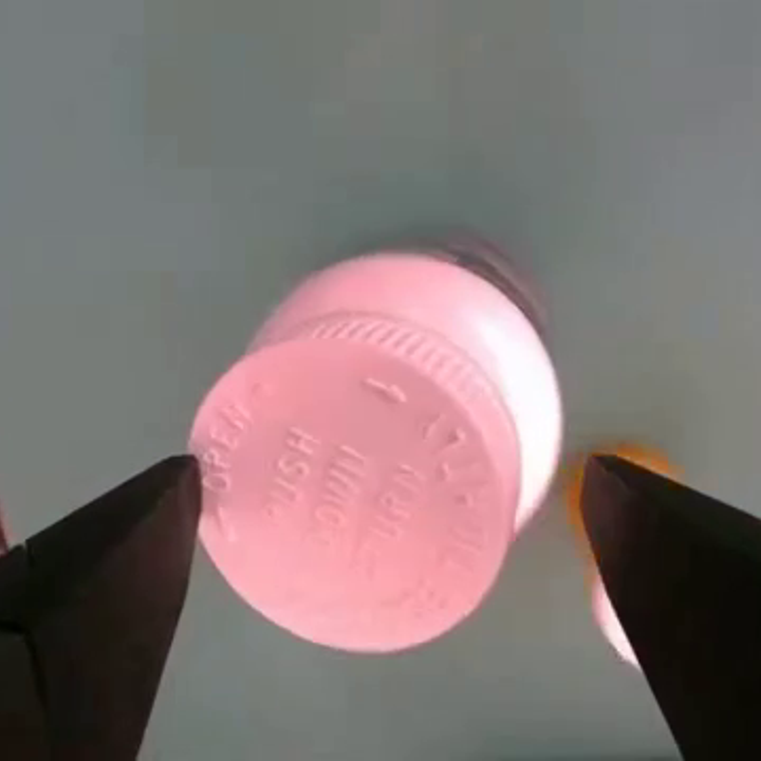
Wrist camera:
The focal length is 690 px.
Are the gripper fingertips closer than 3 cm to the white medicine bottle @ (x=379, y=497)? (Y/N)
Y.
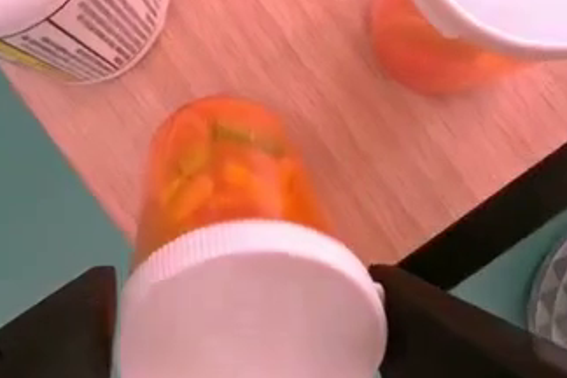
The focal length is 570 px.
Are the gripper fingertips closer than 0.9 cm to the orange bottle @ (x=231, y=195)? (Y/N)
N.
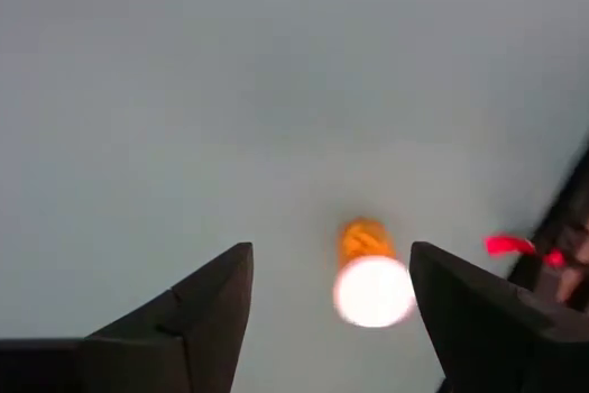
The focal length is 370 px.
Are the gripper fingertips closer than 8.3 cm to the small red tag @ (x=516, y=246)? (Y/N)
N.
